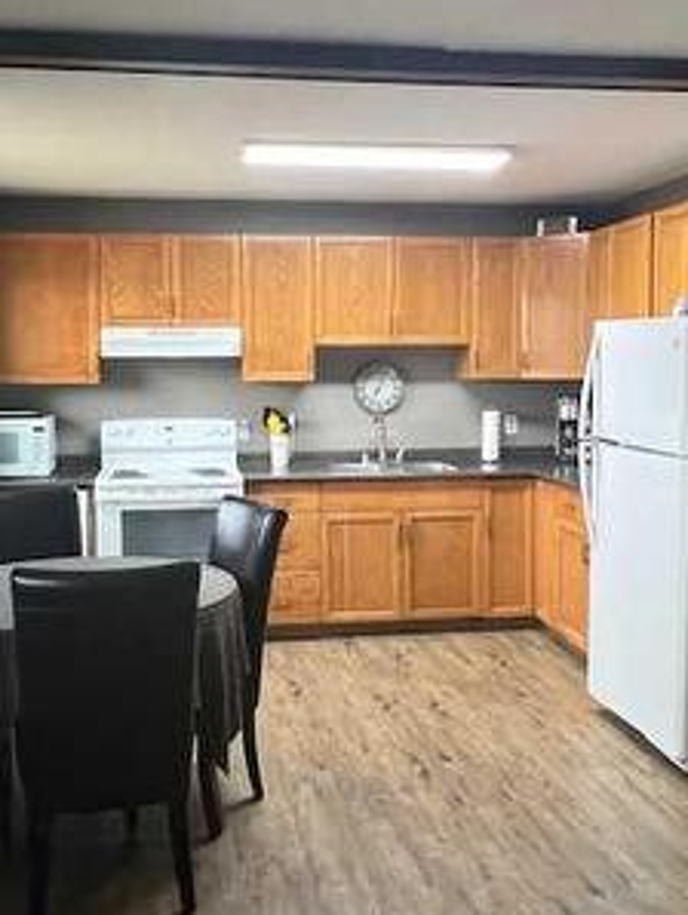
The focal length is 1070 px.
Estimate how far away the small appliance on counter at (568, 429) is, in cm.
611.3
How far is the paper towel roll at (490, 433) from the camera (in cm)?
617.2
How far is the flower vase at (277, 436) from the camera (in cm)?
593.0
